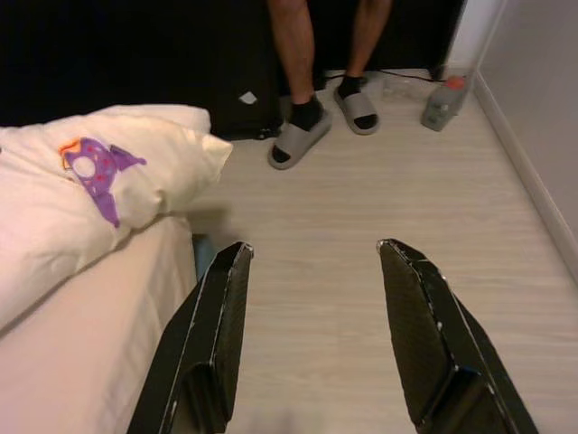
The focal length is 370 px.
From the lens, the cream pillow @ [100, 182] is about 0.506 m away.
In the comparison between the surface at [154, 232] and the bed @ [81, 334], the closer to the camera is the bed @ [81, 334].
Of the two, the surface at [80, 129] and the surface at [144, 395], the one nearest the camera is the surface at [144, 395].
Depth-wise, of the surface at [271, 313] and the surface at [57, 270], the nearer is the surface at [57, 270].
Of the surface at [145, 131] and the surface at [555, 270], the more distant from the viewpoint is the surface at [555, 270].
